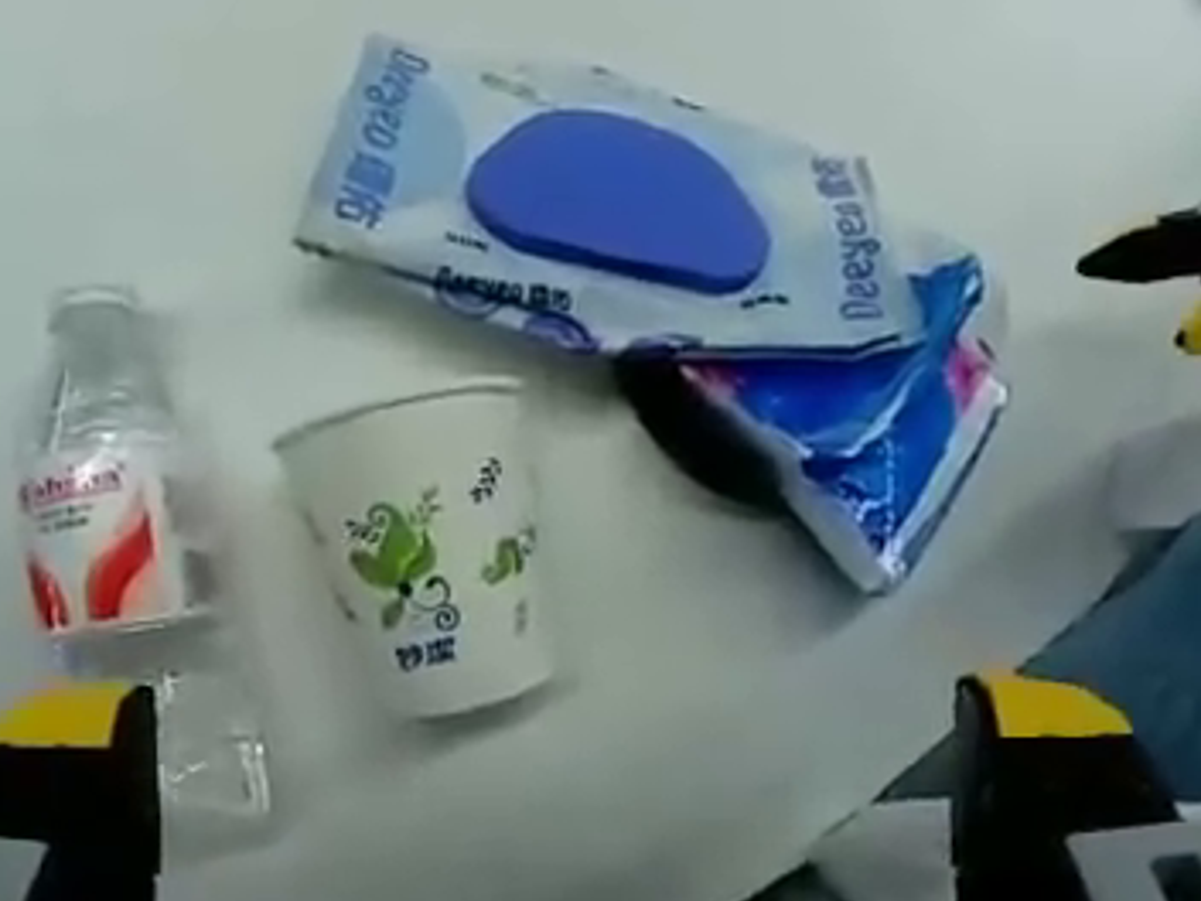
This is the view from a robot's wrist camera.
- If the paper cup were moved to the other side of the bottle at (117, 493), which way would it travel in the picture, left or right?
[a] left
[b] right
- a
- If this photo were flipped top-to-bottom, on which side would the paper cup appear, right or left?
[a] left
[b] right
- a
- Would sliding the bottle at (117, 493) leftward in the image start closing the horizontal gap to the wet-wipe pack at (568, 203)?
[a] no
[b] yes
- a
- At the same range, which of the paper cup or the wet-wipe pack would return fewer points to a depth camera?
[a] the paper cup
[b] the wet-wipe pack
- a
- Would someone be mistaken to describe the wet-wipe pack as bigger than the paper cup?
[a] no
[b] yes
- a
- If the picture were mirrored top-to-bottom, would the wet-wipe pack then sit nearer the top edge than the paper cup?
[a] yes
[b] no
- b
